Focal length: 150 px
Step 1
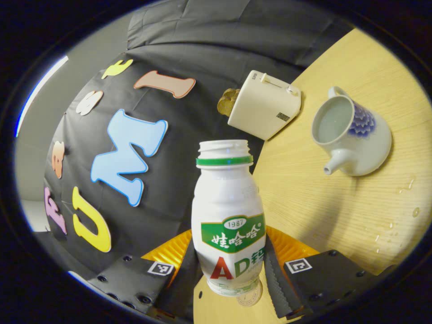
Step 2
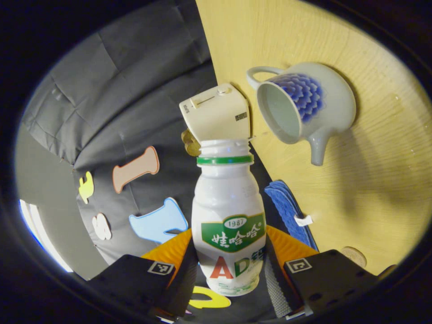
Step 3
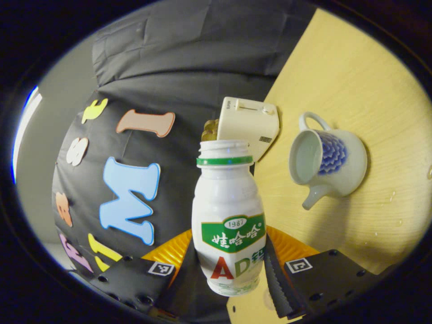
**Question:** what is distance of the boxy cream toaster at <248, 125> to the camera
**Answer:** 32.0 centimeters or so.

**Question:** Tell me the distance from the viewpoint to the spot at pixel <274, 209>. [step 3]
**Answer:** Around 28.8 centimeters.

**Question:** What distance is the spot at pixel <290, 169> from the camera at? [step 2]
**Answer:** I'd say 27.8 centimeters.

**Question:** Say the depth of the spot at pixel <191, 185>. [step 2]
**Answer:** I'd say 52.6 centimeters.

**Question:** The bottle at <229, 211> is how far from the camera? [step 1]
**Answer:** Roughly 7.9 centimeters.

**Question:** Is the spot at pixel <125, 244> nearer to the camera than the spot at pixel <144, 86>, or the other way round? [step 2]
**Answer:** the spot at pixel <144, 86>

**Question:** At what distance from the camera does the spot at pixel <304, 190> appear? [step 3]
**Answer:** The depth is 19.3 centimeters.

